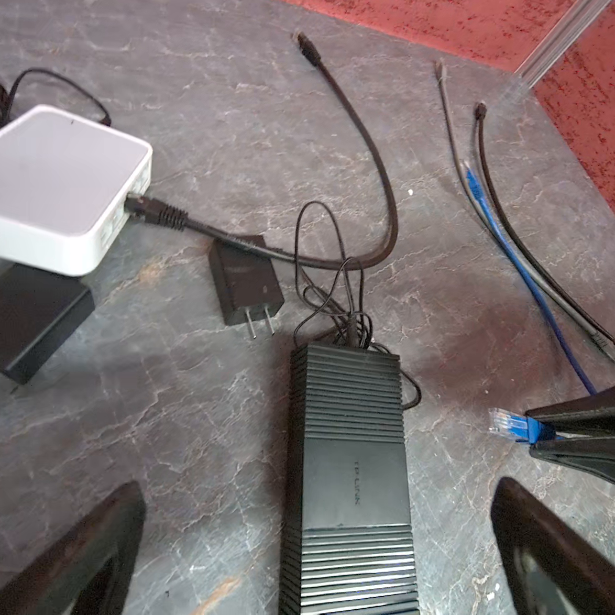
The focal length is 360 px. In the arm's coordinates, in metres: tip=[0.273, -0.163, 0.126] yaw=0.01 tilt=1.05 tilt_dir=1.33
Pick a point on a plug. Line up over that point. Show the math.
Plug: pixel (505, 423)
Where the gripper would land: (225, 514)
Gap right in the picture ≈ 0.129 m
Gap up in the picture ≈ 0.038 m
Picture right, in the arm's axes = (cos(yaw), sin(yaw)) = (cos(0.01), sin(0.01)) = (1.000, 0.010)
Picture up, in the arm's axes = (-sin(yaw), cos(yaw)) = (-0.010, 1.000)
Move = gap right × picture right + gap up × picture up = 0.129 × (1.000, 0.010) + 0.038 × (-0.010, 1.000) = (0.129, 0.039) m
Goal = tip + move = (0.273, -0.163) + (0.129, 0.039) = (0.402, -0.124) m
Length of the move = √(0.129² + 0.039²) = 0.135 m
Lined up already (within 0.02 m)? 0.135 ≥ 0.02, so no
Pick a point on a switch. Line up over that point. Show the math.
Switch: pixel (349, 476)
Where the gripper would land: (225, 514)
Gap right in the picture ≈ 0.058 m
Gap up in the picture ≈ 0.015 m
Picture right, in the arm's axes = (cos(yaw), sin(yaw)) = (cos(0.01), sin(0.01)) = (1.000, 0.010)
Picture up, in the arm's axes = (-sin(yaw), cos(yaw)) = (-0.010, 1.000)
Move = gap right × picture right + gap up × picture up = 0.058 × (1.000, 0.010) + 0.015 × (-0.010, 1.000) = (0.058, 0.016) m
Goal = tip + move = (0.273, -0.163) + (0.058, 0.016) = (0.331, -0.147) m
Length of the move = √(0.058² + 0.016²) = 0.060 m
Lined up already (within 0.02 m)? 0.060 ≥ 0.02, so no
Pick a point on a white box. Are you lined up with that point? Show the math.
White box: pixel (36, 187)
Where the gripper would land: (225, 514)
Gap right in the picture ≈ -0.119 m
Gap up in the picture ≈ 0.132 m
Picture right, in the arm's axes = (cos(yaw), sin(yaw)) = (cos(0.01), sin(0.01)) = (1.000, 0.010)
Picture up, in the arm's axes = (-sin(yaw), cos(yaw)) = (-0.010, 1.000)
Move = gap right × picture right + gap up × picture up = -0.119 × (1.000, 0.010) + 0.132 × (-0.010, 1.000) = (-0.120, 0.131) m
Goal = tip + move = (0.273, -0.163) + (-0.120, 0.131) = (0.153, -0.032) m
Length of the move = √((-0.120)² + 0.131²) = 0.178 m
Lined up (within 0.02 m)? 0.178 ≥ 0.02, so no
